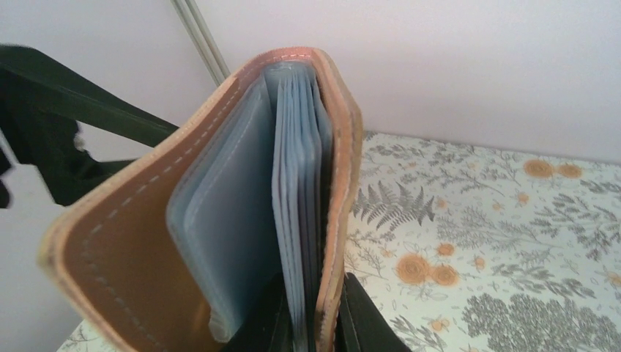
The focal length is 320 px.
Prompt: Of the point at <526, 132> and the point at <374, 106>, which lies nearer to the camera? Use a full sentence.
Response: Between the point at <526, 132> and the point at <374, 106>, the one closer to the camera is the point at <526, 132>.

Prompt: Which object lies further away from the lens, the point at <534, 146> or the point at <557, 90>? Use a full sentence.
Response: Between the point at <534, 146> and the point at <557, 90>, the greater distance from the camera belongs to the point at <534, 146>.

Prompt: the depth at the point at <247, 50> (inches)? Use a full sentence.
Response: The point at <247, 50> lies at roughly 25.4 inches from the camera.

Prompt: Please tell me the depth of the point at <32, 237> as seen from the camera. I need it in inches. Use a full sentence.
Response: From the lens, the point at <32, 237> is about 18.7 inches away.

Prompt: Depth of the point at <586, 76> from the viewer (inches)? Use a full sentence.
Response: From the lens, the point at <586, 76> is about 15.9 inches away.

